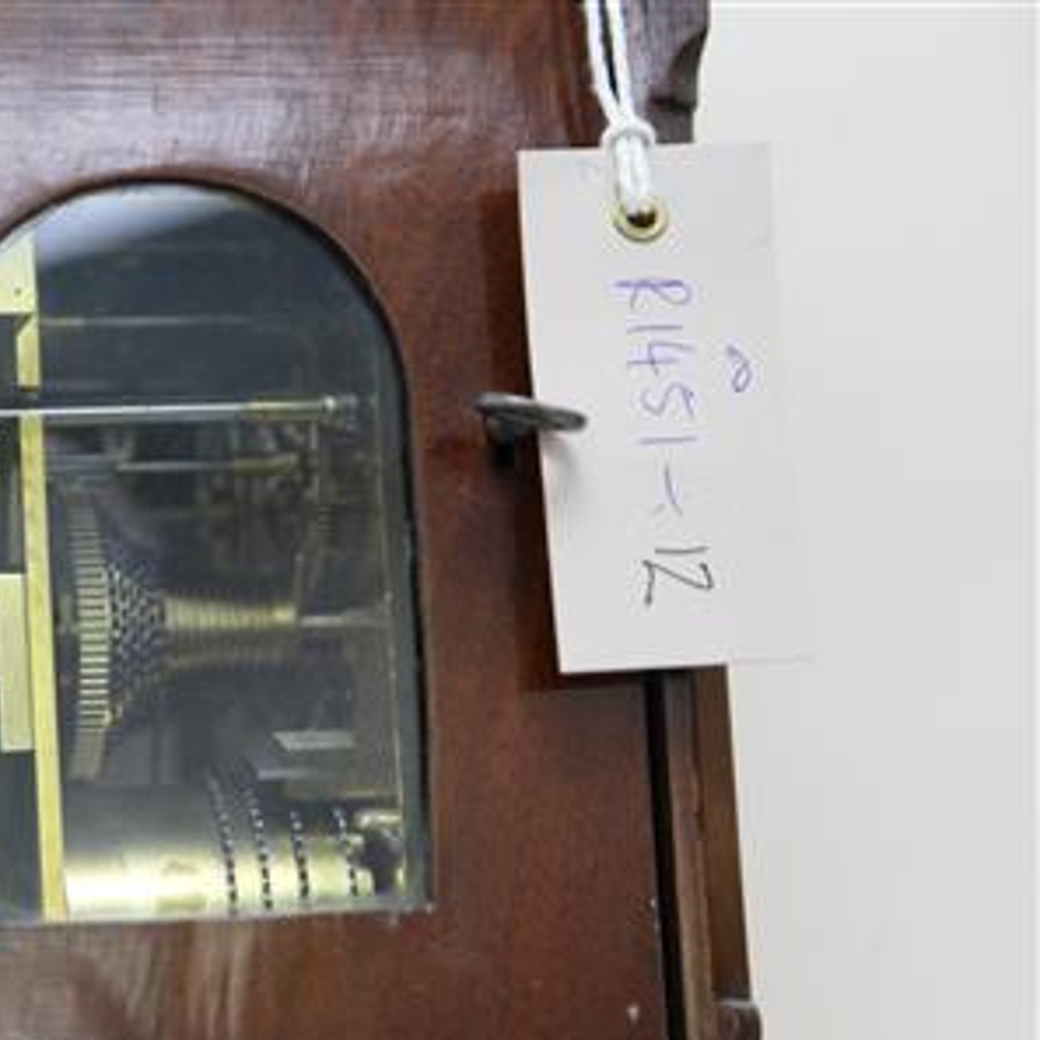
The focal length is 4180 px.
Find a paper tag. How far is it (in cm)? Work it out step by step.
Position in the image: (660, 414)
Edges: (653, 148), (688, 660)
Apparent span = √((688 - 653)² + (660 - 148)²) = 513 px
Real span ≈ 9.4 cm
Depth = focal length · real span / apparent span = 4180 · 9.4 / 513 = 76.6 cm
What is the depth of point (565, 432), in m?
0.77
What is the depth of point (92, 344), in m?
0.78
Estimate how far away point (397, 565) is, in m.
0.77
